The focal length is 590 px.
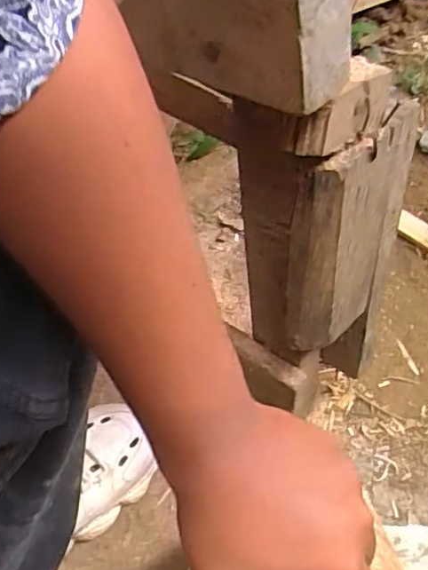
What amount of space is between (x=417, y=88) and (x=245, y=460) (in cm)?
94.9

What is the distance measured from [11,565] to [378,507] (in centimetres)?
34.4

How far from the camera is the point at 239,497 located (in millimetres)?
283

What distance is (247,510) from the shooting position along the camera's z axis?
0.28m

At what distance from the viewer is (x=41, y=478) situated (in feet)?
1.34

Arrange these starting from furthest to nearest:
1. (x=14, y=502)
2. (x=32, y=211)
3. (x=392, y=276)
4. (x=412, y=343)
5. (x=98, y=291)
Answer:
(x=392, y=276) > (x=412, y=343) > (x=14, y=502) > (x=98, y=291) > (x=32, y=211)

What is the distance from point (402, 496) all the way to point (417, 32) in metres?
1.00

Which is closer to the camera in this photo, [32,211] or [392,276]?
[32,211]

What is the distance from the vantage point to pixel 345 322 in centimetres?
51.2

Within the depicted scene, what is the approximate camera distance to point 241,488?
0.28m

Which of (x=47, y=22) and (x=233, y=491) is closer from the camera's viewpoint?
(x=47, y=22)

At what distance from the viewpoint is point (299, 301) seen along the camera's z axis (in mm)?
459

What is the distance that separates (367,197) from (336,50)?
139mm

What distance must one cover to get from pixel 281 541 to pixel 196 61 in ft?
0.86

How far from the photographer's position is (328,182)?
1.211ft

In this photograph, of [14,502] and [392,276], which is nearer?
[14,502]

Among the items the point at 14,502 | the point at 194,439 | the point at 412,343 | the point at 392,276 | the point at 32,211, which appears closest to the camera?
the point at 32,211

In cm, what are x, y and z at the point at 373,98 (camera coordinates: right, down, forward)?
(9.9, -11.6, 36.1)

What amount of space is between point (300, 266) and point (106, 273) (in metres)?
0.23

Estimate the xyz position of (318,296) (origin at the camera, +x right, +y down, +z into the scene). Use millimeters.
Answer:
(81, 9, 453)

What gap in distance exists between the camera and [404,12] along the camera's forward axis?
4.328 feet

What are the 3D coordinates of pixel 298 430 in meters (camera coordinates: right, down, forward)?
(0.046, 0.079, 0.320)

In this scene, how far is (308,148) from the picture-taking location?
0.34 metres
